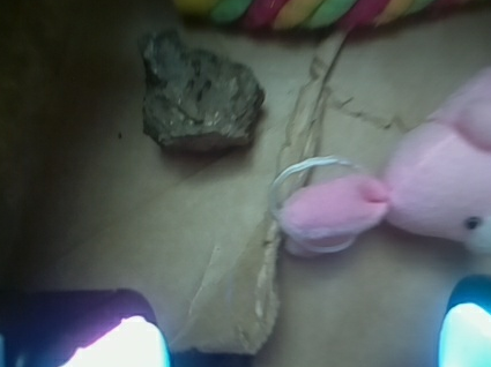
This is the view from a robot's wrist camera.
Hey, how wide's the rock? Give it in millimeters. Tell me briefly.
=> It's about 33 mm across.
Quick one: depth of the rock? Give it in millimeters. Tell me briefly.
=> The depth is 107 mm.
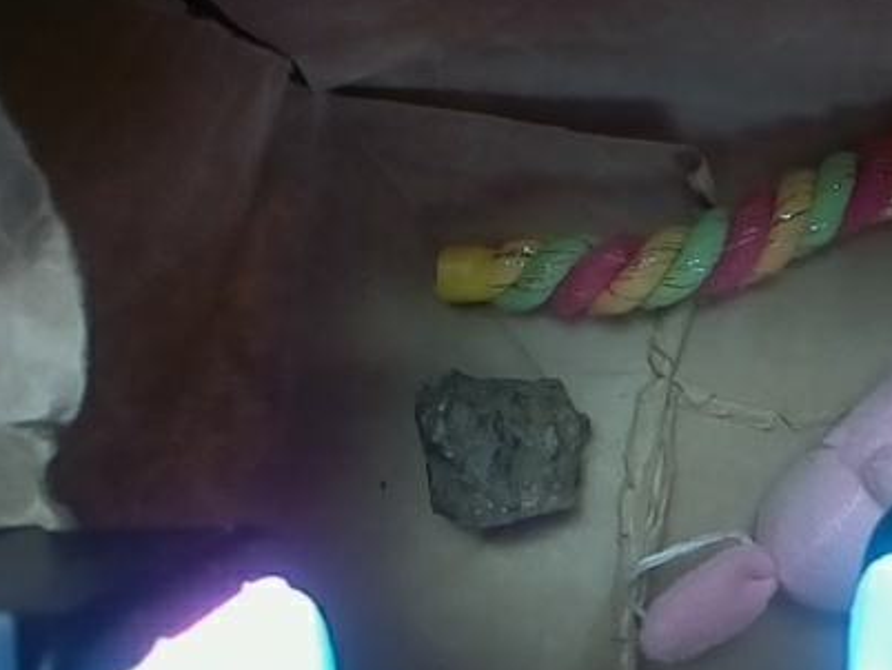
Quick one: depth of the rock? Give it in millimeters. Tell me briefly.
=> The depth is 146 mm.
